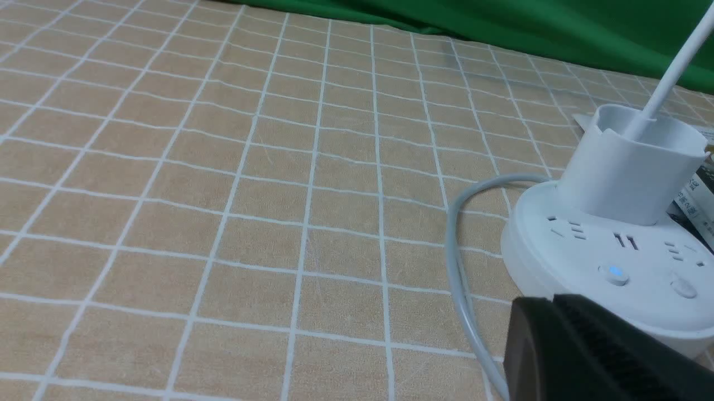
> Who is nearer to the camera, point (x=125, y=357) or point (x=368, y=134)?
Point (x=125, y=357)
> How far away from the viewer does point (x=277, y=344) sit?
Approx. 9.8 inches
> Point (x=207, y=313) is how far from point (x=358, y=199)?
Approx. 5.2 inches
> nearer the camera? point (x=261, y=356) or point (x=382, y=24)
Point (x=261, y=356)
> In three-dimensional space, how far apart are point (x=277, y=344) and point (x=368, y=134)?
Approx. 8.5 inches
> Tell me the distance from the viewpoint to point (x=207, y=313).
Approx. 10.1 inches
> What's the distance to point (x=358, y=199) from the camera position?
Approx. 13.7 inches
